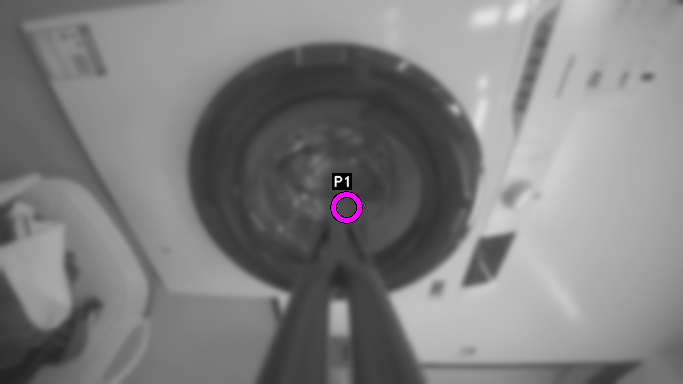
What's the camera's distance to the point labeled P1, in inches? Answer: 20.2
